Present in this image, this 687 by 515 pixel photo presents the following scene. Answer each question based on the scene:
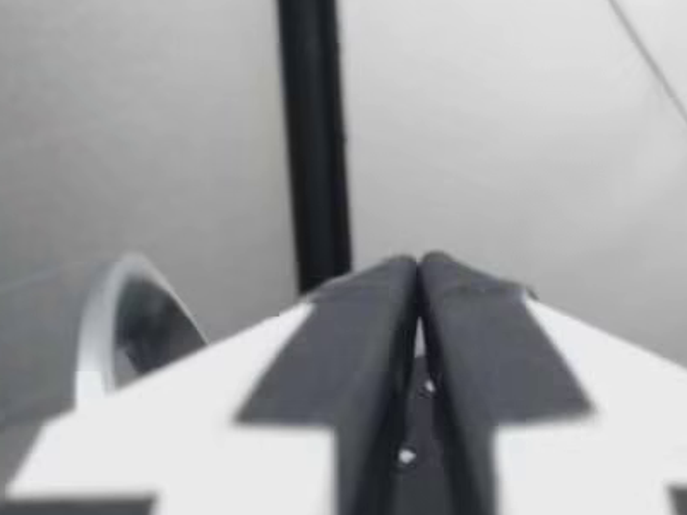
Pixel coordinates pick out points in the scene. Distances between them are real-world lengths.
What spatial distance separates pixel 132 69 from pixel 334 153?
0.315ft

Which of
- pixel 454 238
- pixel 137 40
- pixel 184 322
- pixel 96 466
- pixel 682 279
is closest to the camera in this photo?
pixel 96 466

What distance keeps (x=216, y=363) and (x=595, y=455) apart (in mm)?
31

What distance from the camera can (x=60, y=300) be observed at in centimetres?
41.0

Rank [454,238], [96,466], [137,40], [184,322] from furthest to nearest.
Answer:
[454,238] > [137,40] > [184,322] > [96,466]

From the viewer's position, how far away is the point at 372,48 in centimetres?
46.6

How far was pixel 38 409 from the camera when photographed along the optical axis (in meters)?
0.42

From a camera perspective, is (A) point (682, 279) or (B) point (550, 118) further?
(A) point (682, 279)

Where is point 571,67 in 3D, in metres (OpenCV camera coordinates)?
(0.118, -0.099, 0.558)

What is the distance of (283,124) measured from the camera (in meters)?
0.45

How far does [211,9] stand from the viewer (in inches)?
16.26

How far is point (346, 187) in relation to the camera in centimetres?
47.0

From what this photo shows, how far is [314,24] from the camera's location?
0.43 metres

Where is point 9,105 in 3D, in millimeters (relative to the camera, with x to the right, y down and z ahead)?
(-111, -51, 373)

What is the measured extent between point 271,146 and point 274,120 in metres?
0.01

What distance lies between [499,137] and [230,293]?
16.3 cm

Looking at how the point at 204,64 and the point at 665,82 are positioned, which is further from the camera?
the point at 665,82

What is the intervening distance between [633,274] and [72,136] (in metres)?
0.38

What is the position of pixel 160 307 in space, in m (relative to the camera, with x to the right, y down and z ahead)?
(-0.047, 0.013, 0.288)

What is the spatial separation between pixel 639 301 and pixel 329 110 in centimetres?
29.8

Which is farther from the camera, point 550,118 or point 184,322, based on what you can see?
point 550,118

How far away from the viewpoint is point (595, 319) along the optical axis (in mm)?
635

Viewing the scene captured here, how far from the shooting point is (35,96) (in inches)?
14.89
